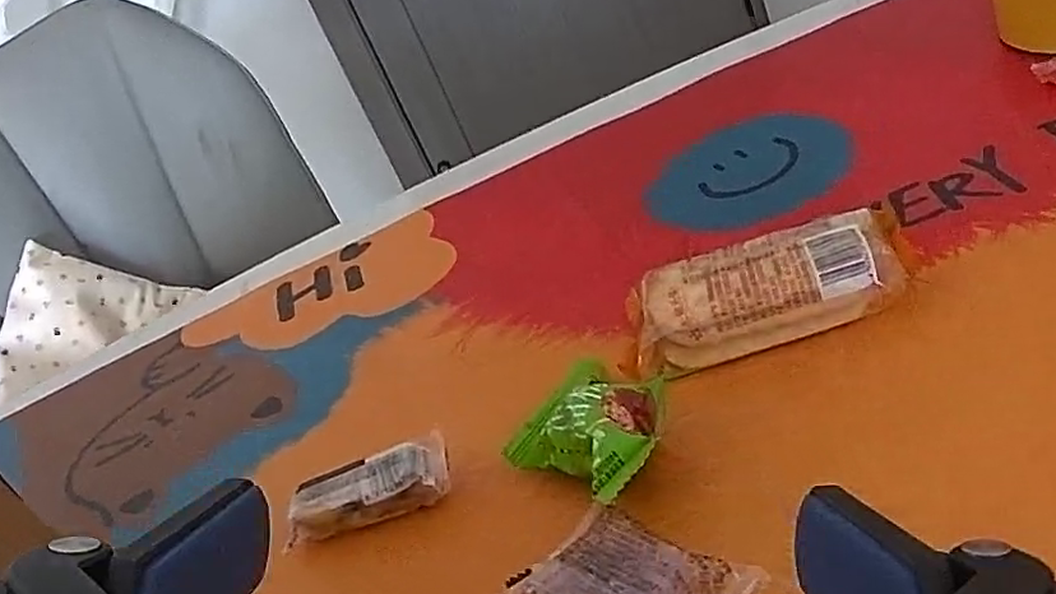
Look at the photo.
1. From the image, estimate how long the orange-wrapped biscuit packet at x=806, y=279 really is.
0.094 meters
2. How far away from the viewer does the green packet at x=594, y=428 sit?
0.274 meters
